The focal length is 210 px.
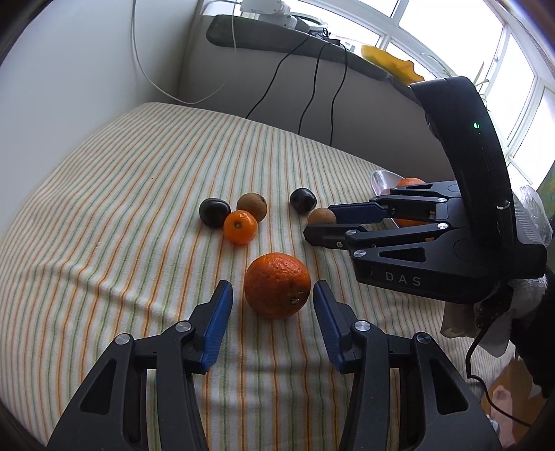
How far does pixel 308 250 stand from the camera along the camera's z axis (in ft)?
0.572

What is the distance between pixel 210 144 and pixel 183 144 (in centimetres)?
3.4

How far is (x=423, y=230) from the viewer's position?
0.326ft

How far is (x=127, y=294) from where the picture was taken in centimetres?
10.2

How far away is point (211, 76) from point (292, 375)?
544mm

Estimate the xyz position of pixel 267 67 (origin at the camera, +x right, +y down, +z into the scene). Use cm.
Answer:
(-1.2, -35.5, 36.4)

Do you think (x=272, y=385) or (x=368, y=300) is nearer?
(x=272, y=385)

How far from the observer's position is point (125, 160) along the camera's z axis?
0.178 metres

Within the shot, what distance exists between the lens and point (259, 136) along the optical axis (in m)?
0.286

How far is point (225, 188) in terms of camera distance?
196 mm

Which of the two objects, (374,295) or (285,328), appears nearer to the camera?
(285,328)

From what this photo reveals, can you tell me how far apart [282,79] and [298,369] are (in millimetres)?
498

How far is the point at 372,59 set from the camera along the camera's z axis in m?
0.382

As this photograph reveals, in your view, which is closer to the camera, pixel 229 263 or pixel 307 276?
pixel 307 276

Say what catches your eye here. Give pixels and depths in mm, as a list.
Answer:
- brown fruit (321, 216): 179 mm
- large orange (276, 284): 106 mm

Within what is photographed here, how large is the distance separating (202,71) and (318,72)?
0.872 feet

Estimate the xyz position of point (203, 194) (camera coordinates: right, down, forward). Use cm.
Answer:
(-6.2, -3.1, 18.1)

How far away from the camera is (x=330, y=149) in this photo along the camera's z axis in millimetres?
335
